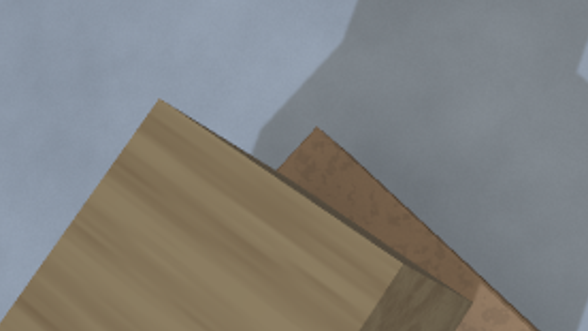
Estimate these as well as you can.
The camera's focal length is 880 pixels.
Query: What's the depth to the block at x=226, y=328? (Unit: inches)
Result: Roughly 7in.
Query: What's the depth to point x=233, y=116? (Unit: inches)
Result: Roughly 12in.
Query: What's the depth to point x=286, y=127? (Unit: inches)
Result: Roughly 12in.
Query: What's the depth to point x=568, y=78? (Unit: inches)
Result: Roughly 11in.
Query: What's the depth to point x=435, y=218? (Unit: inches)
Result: Roughly 11in.
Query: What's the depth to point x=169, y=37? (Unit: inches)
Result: Roughly 13in.
